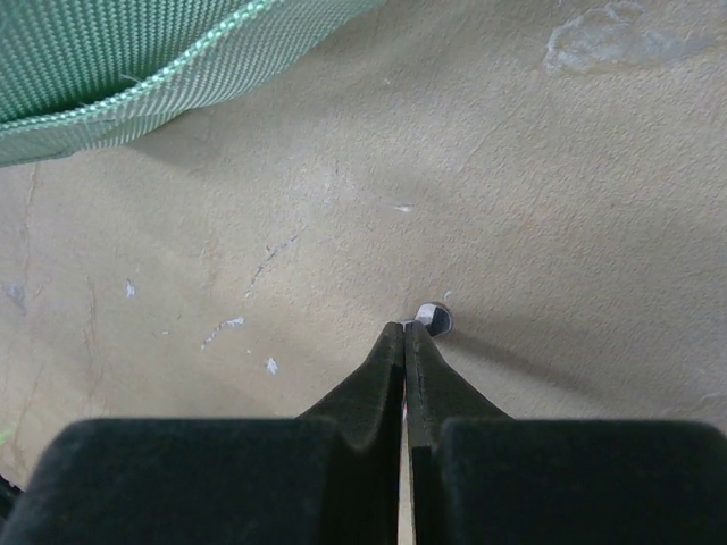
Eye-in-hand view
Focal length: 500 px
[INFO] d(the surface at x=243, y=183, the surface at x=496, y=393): 10.6 cm.
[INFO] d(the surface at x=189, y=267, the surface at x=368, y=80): 10.2 cm.
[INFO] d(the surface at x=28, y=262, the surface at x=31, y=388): 9.0 cm.
